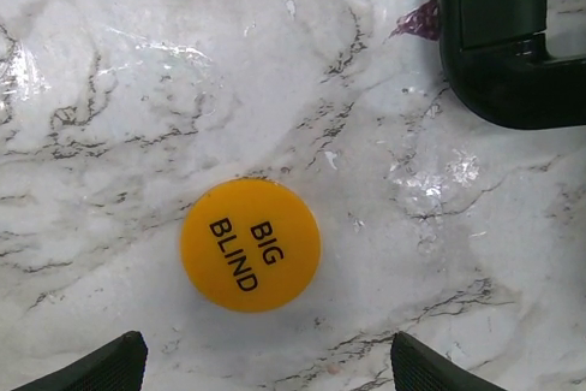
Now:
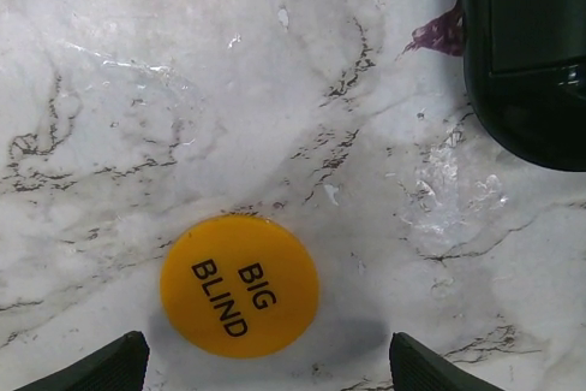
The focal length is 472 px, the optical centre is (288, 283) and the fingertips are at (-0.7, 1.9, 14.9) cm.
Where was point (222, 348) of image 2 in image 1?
[235, 303]
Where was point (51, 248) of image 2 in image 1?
[82, 211]
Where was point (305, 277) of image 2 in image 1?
[308, 234]
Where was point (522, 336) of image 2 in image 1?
[498, 288]
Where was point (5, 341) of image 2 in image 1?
[34, 301]
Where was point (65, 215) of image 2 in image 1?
[97, 181]
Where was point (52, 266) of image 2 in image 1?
[82, 228]
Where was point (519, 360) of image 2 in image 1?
[495, 311]
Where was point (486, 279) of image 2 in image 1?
[465, 236]
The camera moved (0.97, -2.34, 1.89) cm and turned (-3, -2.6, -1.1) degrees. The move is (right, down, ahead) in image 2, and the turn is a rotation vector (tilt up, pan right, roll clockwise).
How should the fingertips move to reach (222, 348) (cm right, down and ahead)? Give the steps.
Match in image 1: (235, 303)
Lens distortion: small
Without the rotation = (235, 303) rotated by (3, 2.6, 1.1) degrees = (256, 277)
Shift in y = 277 − 348 = -71 px
Pixels from centre = 277 − 283 = -6 px
Depth = (focal length × move down − pixels from centre × move ahead) / shift = (472 × (-2.34) − (-6) × 1.89) / (-71) = (-1104.48 − (-11.34)) / (-71) = -1093.14 / (-71) = 15.4 cm
Right of the camera = (x − centre x) × depth / focal length = (222 − 288) × 15.4 / 472 = -2.2 cm
Down from the camera = (y − centre y) × depth / focal length = (348 − 283) × 15.4 / 472 = 2.1 cm
Offset = (right, down, depth) − fingertips = (-2.2, 2.1, 15.4) − (-0.7, 1.9, 14.9) = (-1.5, 0.2, 0.5) cm
If I closed now, would that point be between the fingertips? yes
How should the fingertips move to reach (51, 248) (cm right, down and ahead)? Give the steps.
Match in image 1: (82, 211)
Lens distortion: small
Without the rotation = (82, 211) rotated by (3, 2.6, 1.1) degrees = (107, 183)
Shift in y = 183 − 248 = -65 px
Pixels from centre = 183 − 283 = -100 px
Depth = (focal length × move down − pixels from centre × move ahead) / shift = (472 × (-2.34) − (-100) × 1.89) / (-65) = (-1104.48 − (-189)) / (-65) = -915.48 / (-65) = 14.1 cm
Right of the camera = (x − centre x) × depth / focal length = (51 − 288) × 14.1 / 472 = -7.1 cm
Down from the camera = (y − centre y) × depth / focal length = (248 − 283) × 14.1 / 472 = -1.0 cm
Offset = (right, down, depth) − fingertips = (-7.1, -1.0, 14.1) − (-0.7, 1.9, 14.9) = (-6.4, -2.9, -0.8) cm
If I closed now, would that point be between the fingertips? no
